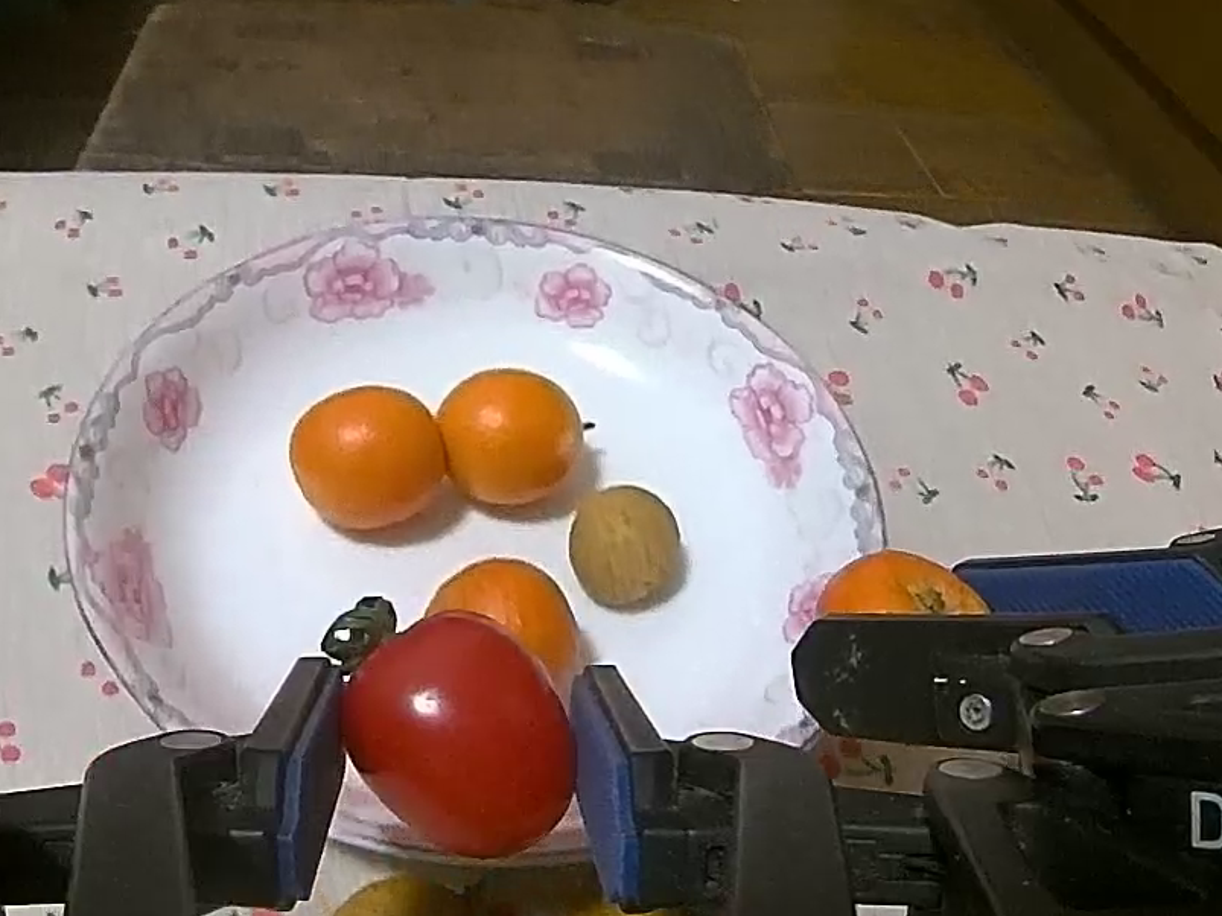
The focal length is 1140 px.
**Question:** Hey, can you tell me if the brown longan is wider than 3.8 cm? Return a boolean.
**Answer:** false

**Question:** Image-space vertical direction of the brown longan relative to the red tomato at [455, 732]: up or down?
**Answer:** up

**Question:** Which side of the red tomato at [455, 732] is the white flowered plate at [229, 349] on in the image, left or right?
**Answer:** left

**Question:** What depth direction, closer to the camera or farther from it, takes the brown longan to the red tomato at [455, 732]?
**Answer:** closer

